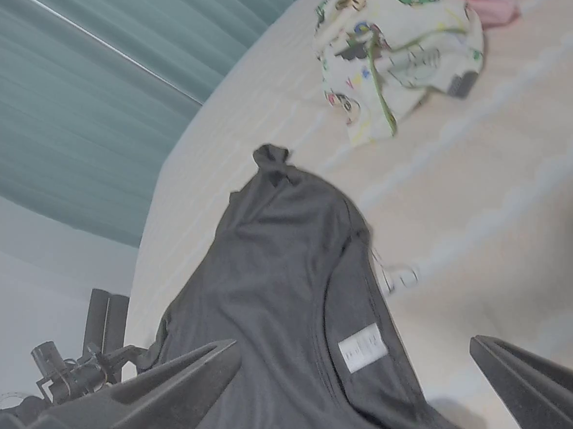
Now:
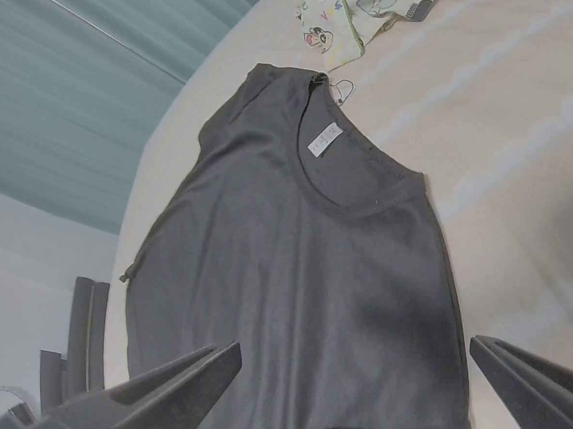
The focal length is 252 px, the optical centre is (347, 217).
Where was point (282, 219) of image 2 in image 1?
[308, 334]
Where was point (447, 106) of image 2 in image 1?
[495, 243]
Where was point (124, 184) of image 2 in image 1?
[140, 199]
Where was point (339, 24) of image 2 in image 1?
[367, 96]
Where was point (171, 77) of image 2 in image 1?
[186, 97]
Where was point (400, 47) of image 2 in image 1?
[439, 136]
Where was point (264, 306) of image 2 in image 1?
[292, 416]
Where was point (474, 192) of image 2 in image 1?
hidden
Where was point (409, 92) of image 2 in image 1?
[451, 211]
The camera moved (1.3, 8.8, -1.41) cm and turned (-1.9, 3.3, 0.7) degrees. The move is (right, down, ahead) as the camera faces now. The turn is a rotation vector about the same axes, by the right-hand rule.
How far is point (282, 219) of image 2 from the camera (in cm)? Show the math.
Same point in image 1: (308, 334)
Lens distortion: too large to triangulate
Estimated depth ≈ 20.9 cm
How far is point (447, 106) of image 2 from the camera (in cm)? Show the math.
Same point in image 1: (495, 243)
Lens distortion: too large to triangulate
Estimated depth ≈ 16.1 cm
